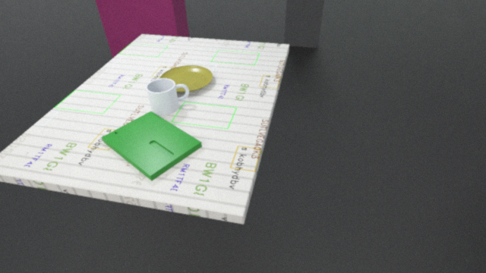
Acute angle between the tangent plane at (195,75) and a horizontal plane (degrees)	1 deg
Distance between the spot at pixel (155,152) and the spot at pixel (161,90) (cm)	25.4 centimetres
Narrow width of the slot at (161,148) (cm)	1.7 centimetres
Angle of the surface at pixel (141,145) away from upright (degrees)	90 deg
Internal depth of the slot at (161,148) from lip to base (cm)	0.5 centimetres
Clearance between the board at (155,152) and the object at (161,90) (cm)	0.9 centimetres
